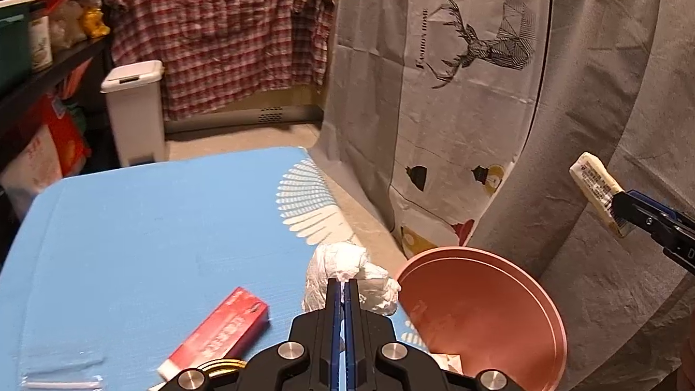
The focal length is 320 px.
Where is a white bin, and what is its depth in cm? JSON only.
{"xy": [131, 89], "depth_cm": 72.7}
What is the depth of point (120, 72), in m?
0.735
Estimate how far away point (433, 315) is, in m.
0.482
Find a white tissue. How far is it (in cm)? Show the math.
Location: (341, 262)
Edge pixels: (306, 276), (393, 279)
Apparent size = √((393 − 306)² + (279 − 276)²) = 87 px
Actual size ≈ 4.0 cm
Depth = focal length × actual size ÷ apparent size = 320 × 4.0 ÷ 87 = 14.7 cm
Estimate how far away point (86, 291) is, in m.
0.238
